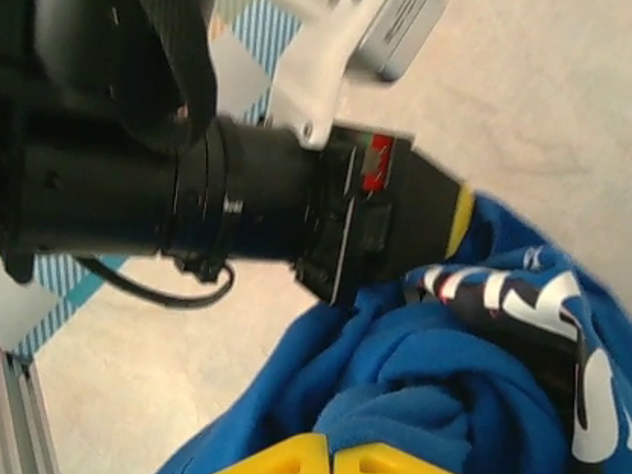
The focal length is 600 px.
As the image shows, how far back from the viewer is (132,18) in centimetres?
15.8

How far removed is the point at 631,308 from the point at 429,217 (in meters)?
0.17

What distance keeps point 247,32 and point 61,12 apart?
0.52 metres

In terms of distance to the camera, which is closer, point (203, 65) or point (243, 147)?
point (203, 65)

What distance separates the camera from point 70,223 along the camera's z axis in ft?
0.62

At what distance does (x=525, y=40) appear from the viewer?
491 millimetres

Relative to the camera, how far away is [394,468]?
78 mm

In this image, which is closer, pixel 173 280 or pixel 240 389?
pixel 240 389

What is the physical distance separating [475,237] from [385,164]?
0.07 metres

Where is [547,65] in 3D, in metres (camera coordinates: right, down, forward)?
(0.181, -0.134, 0.463)

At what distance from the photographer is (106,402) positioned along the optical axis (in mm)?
528

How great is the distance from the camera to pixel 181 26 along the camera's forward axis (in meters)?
0.16

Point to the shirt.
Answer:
(450,377)

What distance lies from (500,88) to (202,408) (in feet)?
1.14

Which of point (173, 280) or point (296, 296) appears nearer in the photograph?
point (296, 296)

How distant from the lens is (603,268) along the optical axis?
0.35 m

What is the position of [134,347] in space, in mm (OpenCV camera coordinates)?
(-168, 102, 549)

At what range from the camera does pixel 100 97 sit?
17.0 centimetres
